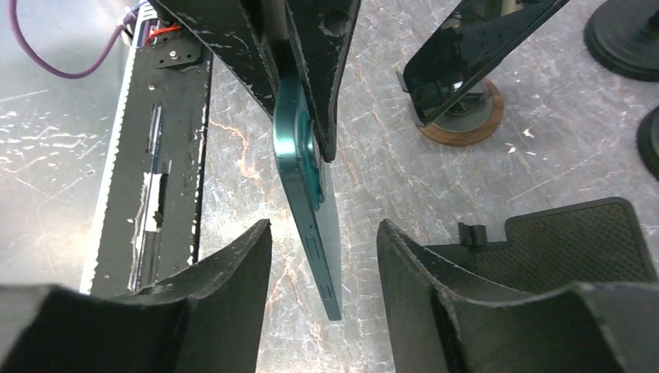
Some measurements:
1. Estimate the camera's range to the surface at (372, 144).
It's about 36.3 centimeters away.
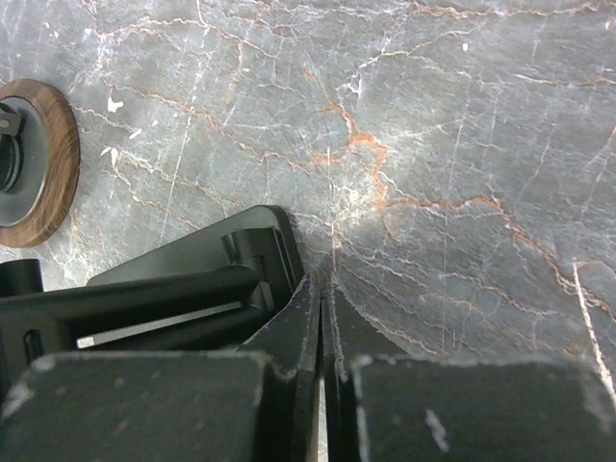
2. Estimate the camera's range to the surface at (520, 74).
It's about 12.6 centimeters away.
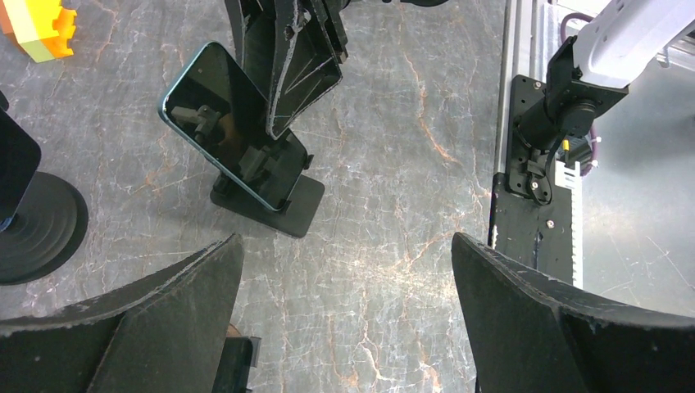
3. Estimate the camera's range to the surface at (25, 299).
It's about 32.9 centimeters away.
